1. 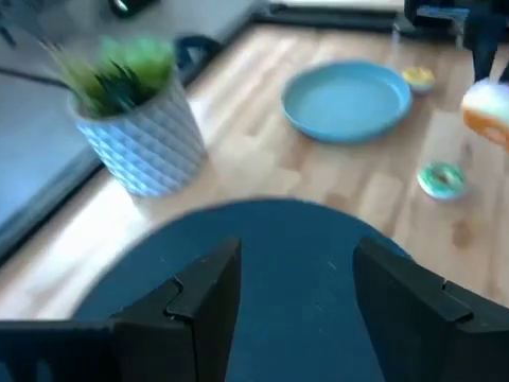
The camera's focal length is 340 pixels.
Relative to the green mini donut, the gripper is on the left.
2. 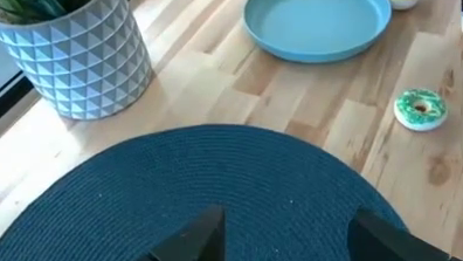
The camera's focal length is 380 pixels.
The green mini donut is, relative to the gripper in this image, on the right.
